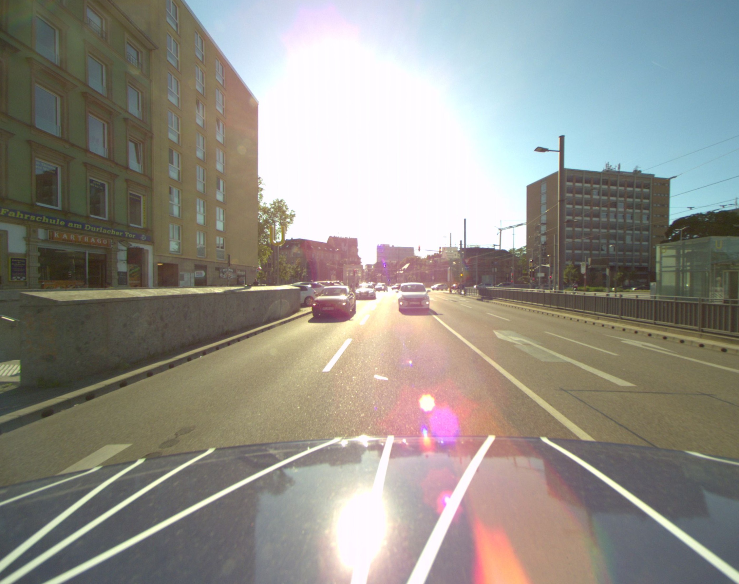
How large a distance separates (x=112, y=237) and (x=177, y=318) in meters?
15.2

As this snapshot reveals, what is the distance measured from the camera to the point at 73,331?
4842 millimetres

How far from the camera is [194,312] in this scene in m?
7.59

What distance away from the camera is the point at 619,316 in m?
10.5

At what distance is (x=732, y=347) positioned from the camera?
21.8ft

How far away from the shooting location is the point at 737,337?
665cm

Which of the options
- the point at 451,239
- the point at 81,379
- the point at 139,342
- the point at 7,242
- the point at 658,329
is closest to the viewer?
the point at 81,379

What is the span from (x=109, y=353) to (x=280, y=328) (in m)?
6.22

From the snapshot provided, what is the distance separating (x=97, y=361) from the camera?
5.24 m

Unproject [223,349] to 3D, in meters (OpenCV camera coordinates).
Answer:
(-3.62, 1.45, 7.82)

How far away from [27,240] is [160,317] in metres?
13.3

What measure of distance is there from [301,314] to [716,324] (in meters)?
14.7

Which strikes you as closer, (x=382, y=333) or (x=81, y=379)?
(x=81, y=379)

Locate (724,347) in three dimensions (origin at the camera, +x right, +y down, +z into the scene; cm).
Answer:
(886, 137, 679)

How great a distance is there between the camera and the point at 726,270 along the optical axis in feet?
55.2

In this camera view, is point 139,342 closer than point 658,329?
Yes

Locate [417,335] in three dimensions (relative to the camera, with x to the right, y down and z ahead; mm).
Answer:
(1560, 1386, 9487)

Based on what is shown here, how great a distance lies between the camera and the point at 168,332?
677 centimetres

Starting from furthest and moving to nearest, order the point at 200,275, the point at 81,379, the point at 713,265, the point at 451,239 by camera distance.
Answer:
the point at 451,239, the point at 200,275, the point at 713,265, the point at 81,379

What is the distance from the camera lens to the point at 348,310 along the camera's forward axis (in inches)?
550

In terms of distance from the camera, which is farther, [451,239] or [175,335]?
[451,239]

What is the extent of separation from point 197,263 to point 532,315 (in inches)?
989

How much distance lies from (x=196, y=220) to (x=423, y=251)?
2452 cm
